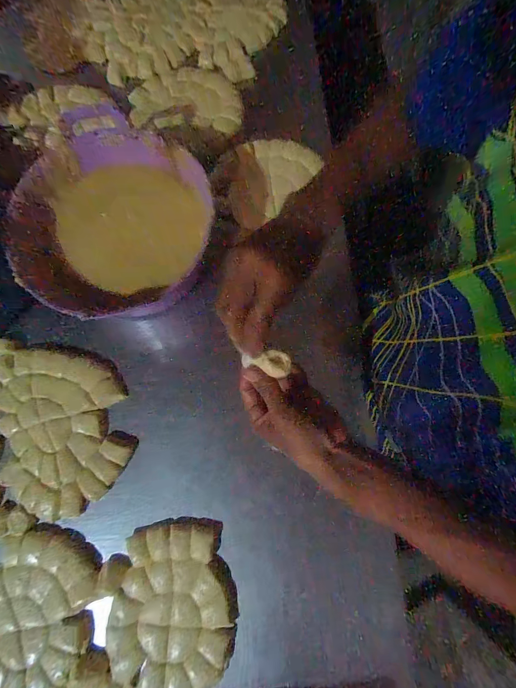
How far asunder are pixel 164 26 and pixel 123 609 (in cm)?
98.4

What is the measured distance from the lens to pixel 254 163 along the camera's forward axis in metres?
0.579

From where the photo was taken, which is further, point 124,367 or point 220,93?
point 220,93

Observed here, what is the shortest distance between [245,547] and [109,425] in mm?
270

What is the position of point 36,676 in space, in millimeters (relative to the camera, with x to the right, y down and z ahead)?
(-286, 433, 413)

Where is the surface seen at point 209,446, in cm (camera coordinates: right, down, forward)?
(-7.3, 15.8, 48.3)

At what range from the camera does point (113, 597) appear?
43.1 centimetres

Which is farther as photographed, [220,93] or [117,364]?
[220,93]

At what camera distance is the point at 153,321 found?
53.9 centimetres

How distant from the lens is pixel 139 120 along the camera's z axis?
607mm

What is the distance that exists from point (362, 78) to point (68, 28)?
22.69 inches

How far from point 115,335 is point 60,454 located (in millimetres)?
193

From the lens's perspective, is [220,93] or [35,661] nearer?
[35,661]

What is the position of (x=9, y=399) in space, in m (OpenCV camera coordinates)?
(-0.377, 0.088, 0.508)

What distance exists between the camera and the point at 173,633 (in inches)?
16.33

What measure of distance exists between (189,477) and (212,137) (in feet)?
1.896

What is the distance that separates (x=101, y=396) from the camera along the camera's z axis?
1.674 feet

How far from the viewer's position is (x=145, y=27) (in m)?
0.653

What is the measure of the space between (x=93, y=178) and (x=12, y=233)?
0.147 metres

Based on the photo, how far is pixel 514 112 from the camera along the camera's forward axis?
0.227 metres

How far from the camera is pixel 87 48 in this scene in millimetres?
671
